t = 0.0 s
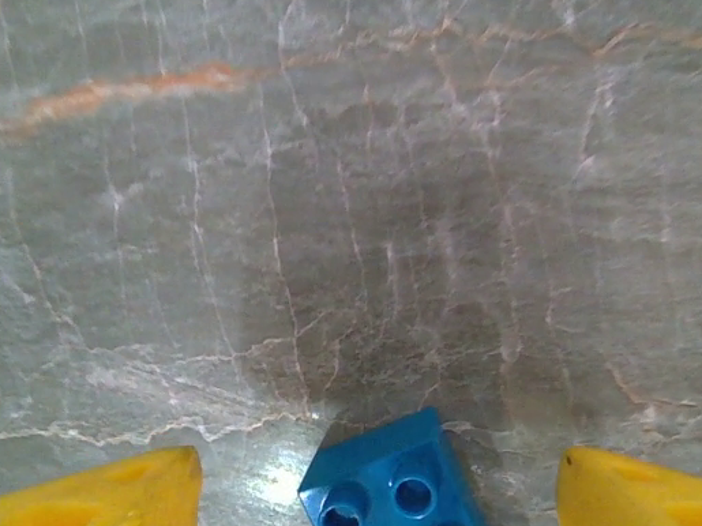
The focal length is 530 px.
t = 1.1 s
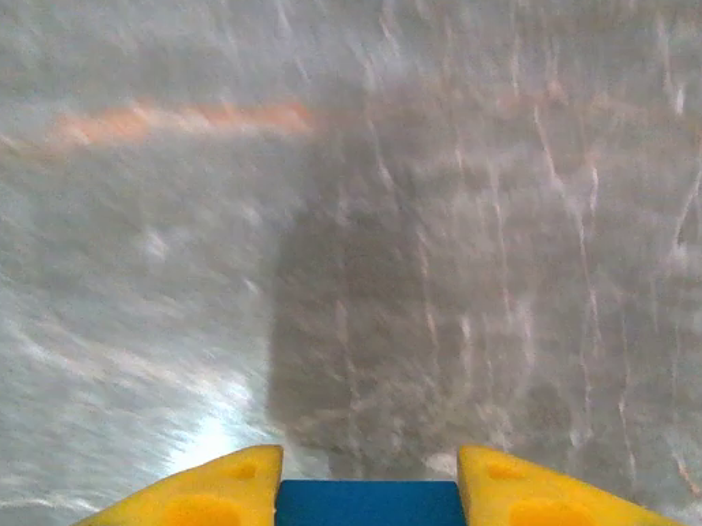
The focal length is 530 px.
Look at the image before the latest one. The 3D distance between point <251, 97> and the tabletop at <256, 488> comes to 95 mm.
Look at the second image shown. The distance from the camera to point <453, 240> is 111 mm.
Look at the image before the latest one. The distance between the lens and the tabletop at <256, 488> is 133 mm.
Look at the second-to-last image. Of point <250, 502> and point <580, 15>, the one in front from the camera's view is point <580, 15>.
